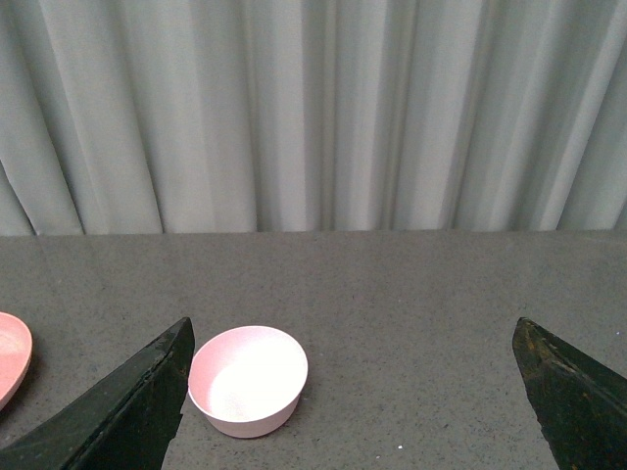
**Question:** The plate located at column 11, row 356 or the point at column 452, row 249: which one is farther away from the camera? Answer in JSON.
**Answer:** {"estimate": "point at column 452, row 249"}

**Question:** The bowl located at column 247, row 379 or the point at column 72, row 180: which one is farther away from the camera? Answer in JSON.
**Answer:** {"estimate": "point at column 72, row 180"}

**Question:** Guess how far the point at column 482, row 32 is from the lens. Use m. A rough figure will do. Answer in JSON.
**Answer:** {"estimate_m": 0.60}

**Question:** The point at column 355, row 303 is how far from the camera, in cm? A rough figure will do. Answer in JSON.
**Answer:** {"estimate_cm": 55}

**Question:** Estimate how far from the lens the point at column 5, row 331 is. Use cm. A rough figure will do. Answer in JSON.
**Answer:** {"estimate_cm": 48}

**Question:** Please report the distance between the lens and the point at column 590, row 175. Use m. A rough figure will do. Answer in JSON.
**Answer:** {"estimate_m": 0.72}

